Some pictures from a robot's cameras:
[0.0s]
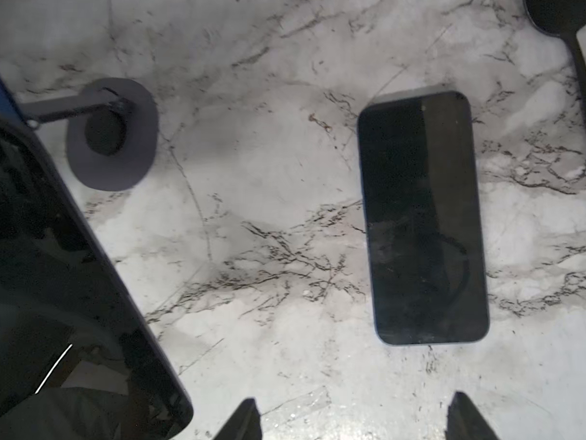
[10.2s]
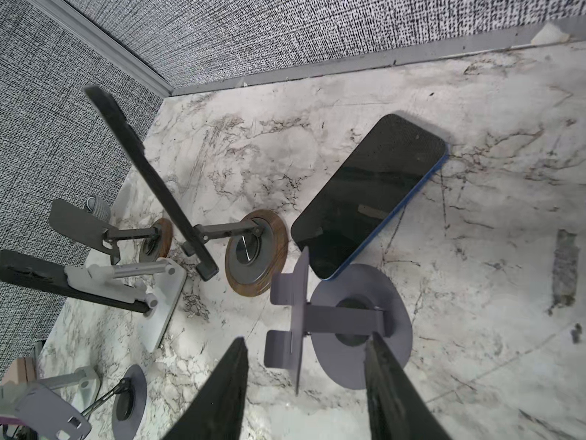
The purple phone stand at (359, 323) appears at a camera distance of 16.9 cm.
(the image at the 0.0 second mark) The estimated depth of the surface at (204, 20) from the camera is 25.8 cm.
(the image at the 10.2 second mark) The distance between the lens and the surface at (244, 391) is 9.4 cm.
